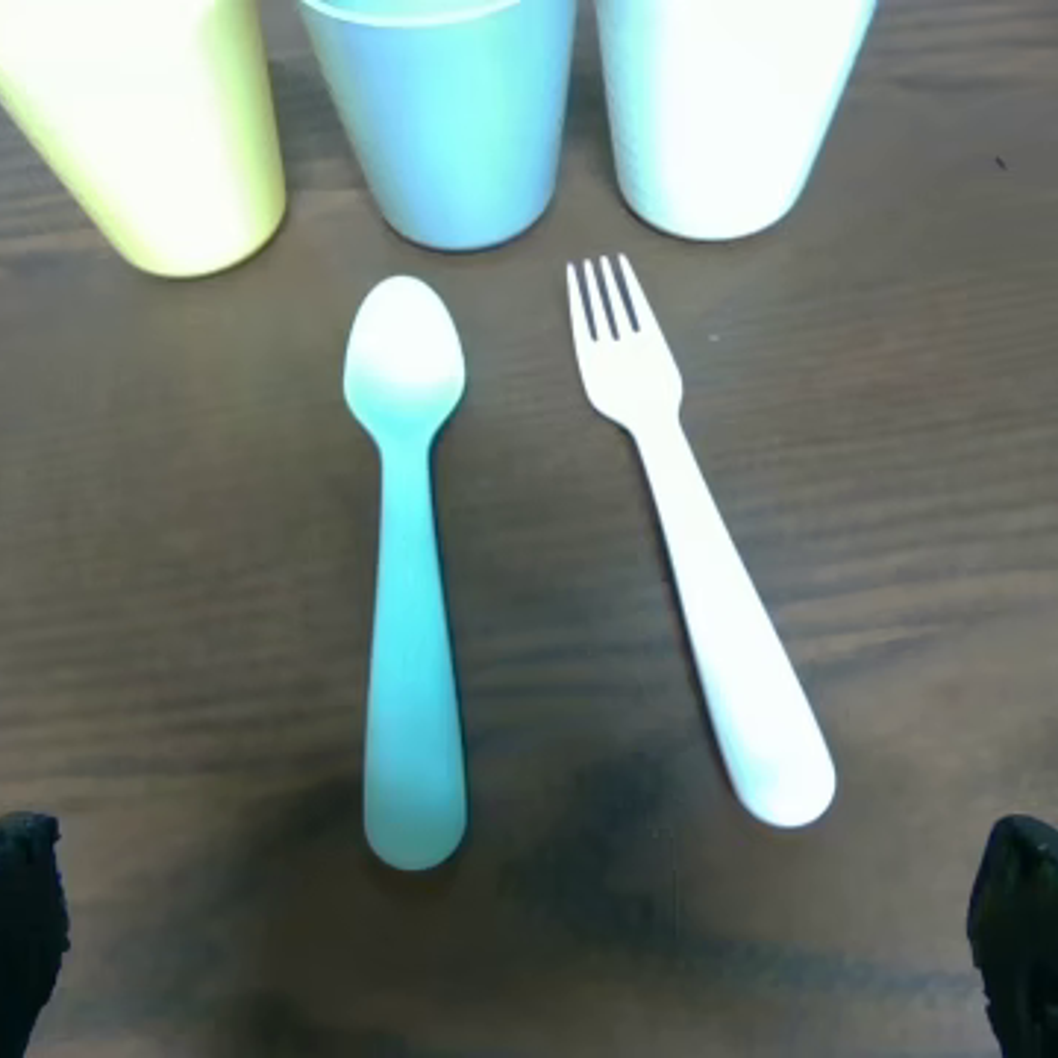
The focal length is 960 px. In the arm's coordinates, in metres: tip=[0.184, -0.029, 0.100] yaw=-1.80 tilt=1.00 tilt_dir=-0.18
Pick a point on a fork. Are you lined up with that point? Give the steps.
Fork: pixel (774, 750)
Where the gripper would land if lowered straight down: (534, 985)
Offset right in the image ≈ 0.051 m
Offset up in the image ≈ 0.045 m
Image right, in the arm's axes = (cos(yaw), sin(yaw)) = (cos(-1.80), sin(-1.80)) = (-0.227, -0.974)
Image up, in the arm's axes = (-sin(yaw), cos(yaw)) = (0.974, -0.227)
Move = offset right · image right + offset up · image up = 0.051 · (-0.227, -0.974) + 0.045 · (0.974, -0.227) = (0.032, -0.060) m
New position = tip + move = (0.184, -0.029) + (0.032, -0.060) = (0.216, -0.089) m
Length of the move = √(0.032² + (-0.060)²) = 0.068 m
Lined up (within 0.02 m)? 0.068 ≥ 0.02, so no
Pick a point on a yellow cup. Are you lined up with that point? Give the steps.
Yellow cup: pixel (127, 77)
Where the gripper would land if lowered straight down: (534, 985)
Offset right in the image ≈ -0.094 m
Offset up in the image ≈ 0.189 m
Image right, in the arm's axes = (cos(yaw), sin(yaw)) = (cos(-1.80), sin(-1.80)) = (-0.227, -0.974)
Image up, in the arm's axes = (-sin(yaw), cos(yaw)) = (0.974, -0.227)
Move = offset right · image right + offset up · image up = -0.094 · (-0.227, -0.974) + 0.189 · (0.974, -0.227) = (0.205, 0.049) m
New position = tip + move = (0.184, -0.029) + (0.205, 0.049) = (0.389, 0.020) m
Length of the move = √(0.205² + 0.049²) = 0.211 m
Lined up (within 0.02 m)? 0.211 ≥ 0.02, so no
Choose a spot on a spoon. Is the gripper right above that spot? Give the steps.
Spoon: pixel (401, 342)
Where the gripper would land if lowered straight down: (534, 985)
Offset right in the image ≈ -0.037 m
Offset up in the image ≈ 0.161 m
Image right, in the arm's axes = (cos(yaw), sin(yaw)) = (cos(-1.80), sin(-1.80)) = (-0.227, -0.974)
Image up, in the arm's axes = (-sin(yaw), cos(yaw)) = (0.974, -0.227)
Move = offset right · image right + offset up · image up = -0.037 · (-0.227, -0.974) + 0.161 · (0.974, -0.227) = (0.165, -0.001) m
New position = tip + move = (0.184, -0.029) + (0.165, -0.001) = (0.349, -0.030) m
Length of the move = √(0.165² + (-0.001)²) = 0.165 m
Lined up (within 0.02 m)? 0.165 ≥ 0.02, so no
